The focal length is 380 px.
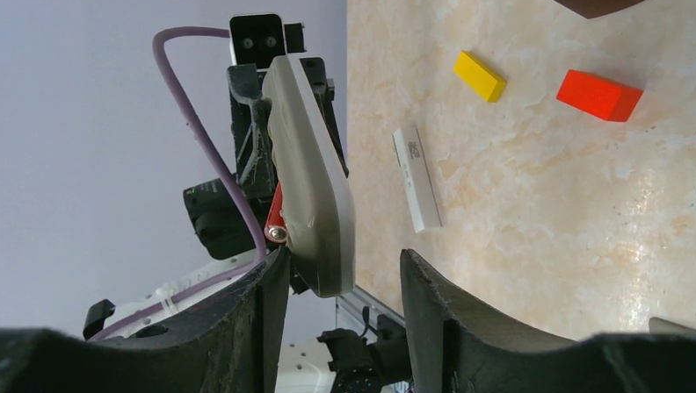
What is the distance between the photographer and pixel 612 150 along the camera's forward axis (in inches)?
11.81

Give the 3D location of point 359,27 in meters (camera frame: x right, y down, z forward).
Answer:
(0.022, -0.315, 0.709)

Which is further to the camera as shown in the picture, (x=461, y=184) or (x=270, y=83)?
(x=461, y=184)

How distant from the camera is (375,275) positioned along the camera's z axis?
689 mm

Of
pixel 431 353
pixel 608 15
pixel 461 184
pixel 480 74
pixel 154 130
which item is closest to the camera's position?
pixel 431 353

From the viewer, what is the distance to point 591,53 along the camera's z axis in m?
0.312

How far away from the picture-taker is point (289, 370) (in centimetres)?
46.8

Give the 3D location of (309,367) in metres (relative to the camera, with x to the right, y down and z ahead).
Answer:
(-0.048, 0.217, 0.476)

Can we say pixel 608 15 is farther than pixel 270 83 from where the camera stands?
Yes

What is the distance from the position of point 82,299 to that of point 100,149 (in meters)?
0.264

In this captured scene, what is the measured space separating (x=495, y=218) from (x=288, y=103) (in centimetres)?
32.5

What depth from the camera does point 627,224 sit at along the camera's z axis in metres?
0.291

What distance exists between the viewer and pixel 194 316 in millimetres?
82

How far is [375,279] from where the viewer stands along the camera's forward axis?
69.0cm

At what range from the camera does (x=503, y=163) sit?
40.6 cm

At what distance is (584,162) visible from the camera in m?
0.322

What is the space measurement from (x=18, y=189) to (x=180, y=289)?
0.458 meters

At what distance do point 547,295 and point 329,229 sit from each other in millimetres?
325

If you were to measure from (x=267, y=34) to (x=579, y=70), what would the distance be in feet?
0.868

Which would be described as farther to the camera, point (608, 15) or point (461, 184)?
point (461, 184)

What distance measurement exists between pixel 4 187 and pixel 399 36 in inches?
26.30

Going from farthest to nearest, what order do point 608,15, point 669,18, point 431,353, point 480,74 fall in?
point 480,74 → point 608,15 → point 669,18 → point 431,353

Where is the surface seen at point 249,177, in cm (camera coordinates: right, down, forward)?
(-5.9, -1.1, 23.0)
